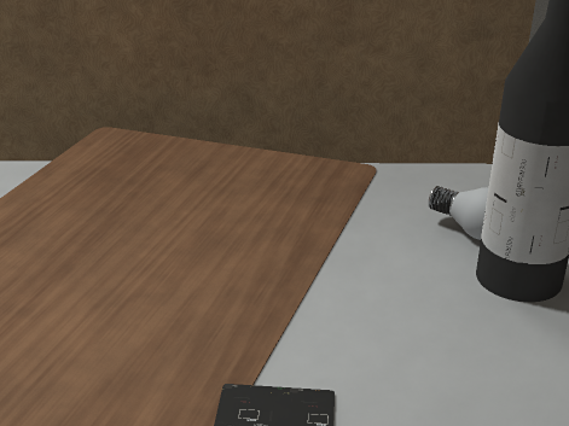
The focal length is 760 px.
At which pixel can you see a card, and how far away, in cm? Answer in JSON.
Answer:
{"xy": [276, 413], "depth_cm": 55.6}

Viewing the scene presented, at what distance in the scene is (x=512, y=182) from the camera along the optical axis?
0.633 m

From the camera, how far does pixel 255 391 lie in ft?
1.889

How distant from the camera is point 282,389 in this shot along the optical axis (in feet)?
1.896

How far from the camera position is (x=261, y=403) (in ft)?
1.852

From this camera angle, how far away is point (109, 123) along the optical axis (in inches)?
43.47

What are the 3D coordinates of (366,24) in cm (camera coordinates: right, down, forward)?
(10.8, -24.8, 102.1)

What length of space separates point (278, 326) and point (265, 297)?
44 mm

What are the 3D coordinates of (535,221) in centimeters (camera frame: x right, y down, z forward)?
(20.7, 0.7, 63.8)

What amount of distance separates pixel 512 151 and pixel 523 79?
58 millimetres

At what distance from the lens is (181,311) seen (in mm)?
664

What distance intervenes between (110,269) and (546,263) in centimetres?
39.5

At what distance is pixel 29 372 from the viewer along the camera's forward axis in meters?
0.596

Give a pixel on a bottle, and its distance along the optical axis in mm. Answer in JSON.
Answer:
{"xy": [546, 135], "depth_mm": 601}

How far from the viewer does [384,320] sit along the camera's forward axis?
25.83 inches
